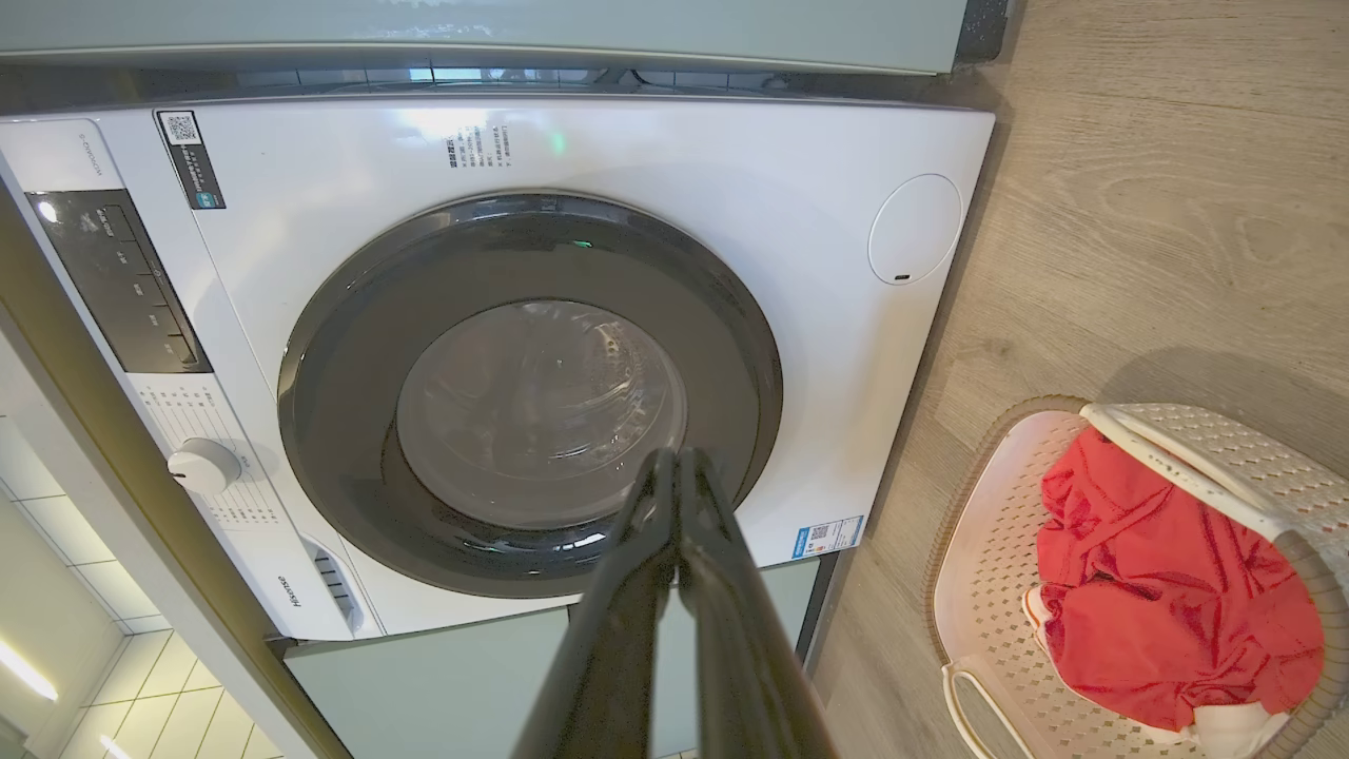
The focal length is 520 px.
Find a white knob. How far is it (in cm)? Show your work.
Pixel: (203, 465)
Opposite edges: (182, 444), (224, 487)
Span in pixels = √((224 - 182)² + (487 - 444)²) = 60 px
True span ≈ 5.4 cm
Depth = focal length × true span / span in pixels = 520 × 5.4 / 60 = 46.8 cm
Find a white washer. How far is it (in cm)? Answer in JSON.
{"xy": [433, 298], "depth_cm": 44.7}
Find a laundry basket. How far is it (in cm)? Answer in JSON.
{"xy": [1244, 472], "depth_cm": 27.5}
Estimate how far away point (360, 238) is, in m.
0.429
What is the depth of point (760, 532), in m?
0.740
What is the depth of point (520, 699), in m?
0.811
